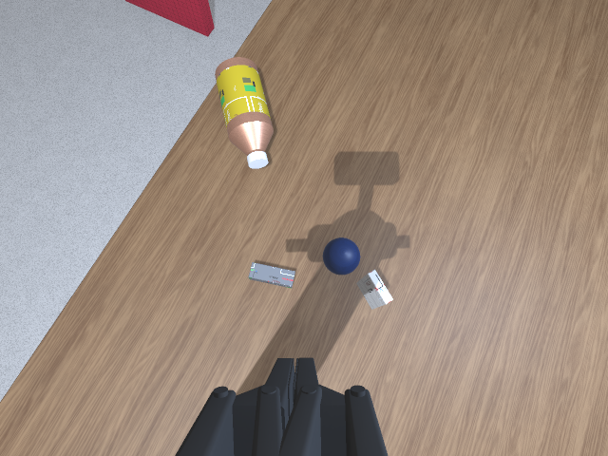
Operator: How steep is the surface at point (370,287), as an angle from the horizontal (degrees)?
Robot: 89
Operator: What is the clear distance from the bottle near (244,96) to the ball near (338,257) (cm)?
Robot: 15.2
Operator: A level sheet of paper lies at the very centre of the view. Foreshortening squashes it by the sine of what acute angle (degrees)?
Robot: 73
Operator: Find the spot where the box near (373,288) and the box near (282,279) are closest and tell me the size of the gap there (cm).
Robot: 9.1
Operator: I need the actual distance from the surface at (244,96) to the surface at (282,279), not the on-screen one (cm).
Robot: 27.6
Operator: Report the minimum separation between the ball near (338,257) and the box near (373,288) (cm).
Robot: 1.5
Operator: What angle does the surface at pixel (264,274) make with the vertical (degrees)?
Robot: 89
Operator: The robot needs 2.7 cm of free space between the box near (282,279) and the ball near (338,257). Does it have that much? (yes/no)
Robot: yes
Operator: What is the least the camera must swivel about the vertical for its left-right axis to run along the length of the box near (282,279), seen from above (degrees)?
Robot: 12
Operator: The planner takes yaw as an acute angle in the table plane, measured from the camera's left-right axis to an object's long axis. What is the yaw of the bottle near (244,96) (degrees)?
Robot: 76
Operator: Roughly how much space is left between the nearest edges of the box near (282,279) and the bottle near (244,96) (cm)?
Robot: 14.4
